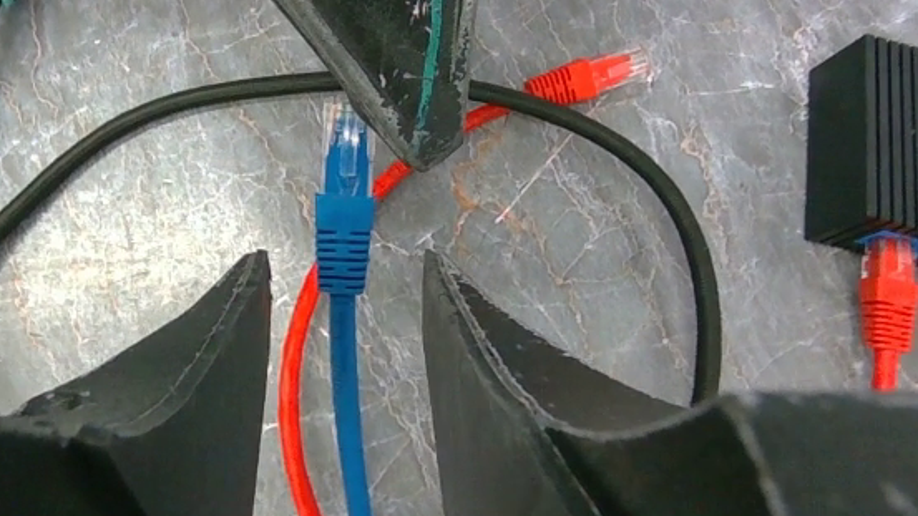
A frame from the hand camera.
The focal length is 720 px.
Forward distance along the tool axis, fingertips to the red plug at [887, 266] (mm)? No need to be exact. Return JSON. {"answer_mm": 39}
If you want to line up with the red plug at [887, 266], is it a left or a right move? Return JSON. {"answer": "right"}
